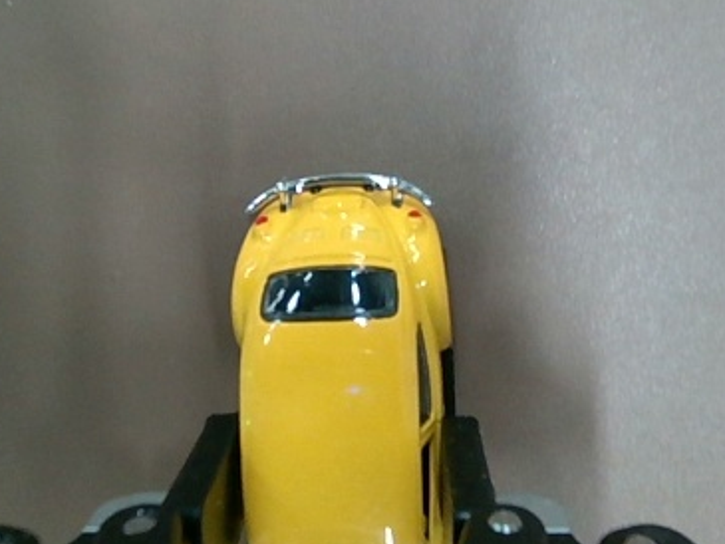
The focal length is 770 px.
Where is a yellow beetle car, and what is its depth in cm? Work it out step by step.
Position in the image: (340, 298)
Edge pixels: (241, 409), (447, 401)
Span in pixels = sqrt((447 - 241)^2 + (409 - 401)^2) = 206 px
Real span: about 4.0 cm
Depth = focal length * real span / span in pixels = 770 * 4.0 / 206 = 15.0 cm
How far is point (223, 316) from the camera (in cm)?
17.7
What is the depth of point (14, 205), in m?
0.18
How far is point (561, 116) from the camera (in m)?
0.17
